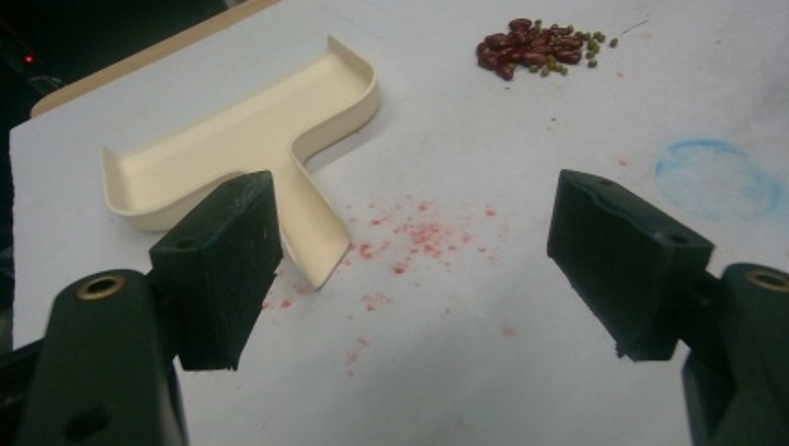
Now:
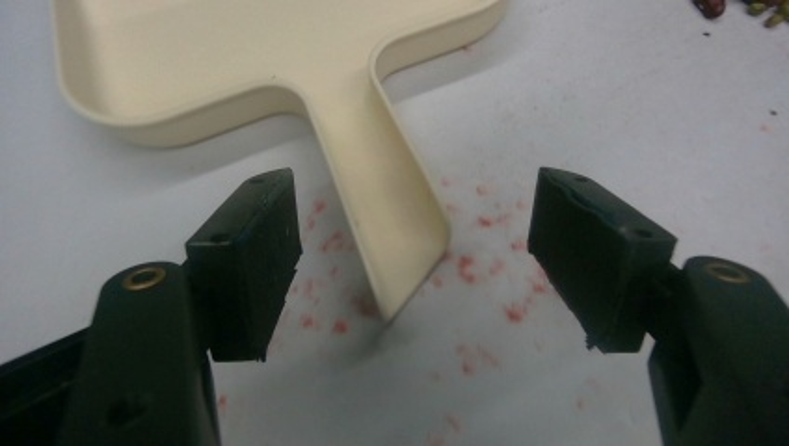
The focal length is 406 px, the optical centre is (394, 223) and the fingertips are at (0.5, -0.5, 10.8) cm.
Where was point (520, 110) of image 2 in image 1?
[394, 156]
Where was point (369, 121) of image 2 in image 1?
[298, 185]
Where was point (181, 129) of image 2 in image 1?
[176, 209]
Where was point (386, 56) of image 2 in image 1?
[302, 145]
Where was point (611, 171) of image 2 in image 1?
[454, 175]
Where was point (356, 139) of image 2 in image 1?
[292, 197]
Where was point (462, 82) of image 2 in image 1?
[356, 150]
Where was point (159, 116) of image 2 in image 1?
[161, 201]
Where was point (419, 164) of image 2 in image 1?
[327, 201]
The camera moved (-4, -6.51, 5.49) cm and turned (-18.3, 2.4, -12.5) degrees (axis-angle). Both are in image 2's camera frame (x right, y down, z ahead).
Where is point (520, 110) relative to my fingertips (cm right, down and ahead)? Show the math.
Match in image 1: (394, 156)
Lens distortion: small
With the camera's turn undone = (394, 156) rotated by (18.3, -2.4, 12.5) degrees = (407, 11)
Shift in x = 407 - 520 = -113 px
Pixels from centre = 407 - 394 = 13 px
Depth = (focal length * move right - pixels from centre * move ahead) / shift = (406 * (-4) - 13 * 5.49) / (-113) = (-1624 - 71.37) / (-113) = -1695.37 / (-113) = 15.0 cm
Right of the camera = (x - centre x) * depth / focal length = (520 - 394) * 15.0 / 406 = 4.7 cm
Down from the camera = (y - centre y) * depth / focal length = (110 - 223) * 15.0 / 406 = -4.2 cm
Offset = (right, down, depth) - fingertips = (4.7, -4.2, 15.0) - (0.5, -0.5, 10.8) = (4.2, -3.7, 4.2) cm
Between the fingers? no
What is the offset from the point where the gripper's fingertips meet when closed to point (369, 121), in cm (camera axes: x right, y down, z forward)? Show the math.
Match in image 1: (298, 185)
Lens distortion: small
With the camera's turn undone = (298, 185) rotated by (18.3, -2.4, 12.5) degrees = (297, 20)
Shift in y = 20 - 121 = -101 px
Pixels from centre = 20 - 223 = -203 px
Depth = (focal length * move down - pixels from centre * move ahead) / shift = (406 * (-6.51) - (-203) * 5.49) / (-101) = (-2643.06 - (-1114.47)) / (-101) = -1528.59 / (-101) = 15.1 cm
Right of the camera = (x - centre x) * depth / focal length = (369 - 394) * 15.1 / 406 = -0.9 cm
Down from the camera = (y - centre y) * depth / focal length = (121 - 223) * 15.1 / 406 = -3.8 cm
Offset = (right, down, depth) - fingertips = (-0.9, -3.8, 15.1) - (0.5, -0.5, 10.8) = (-1.4, -3.3, 4.3) cm
Between the fingers? no
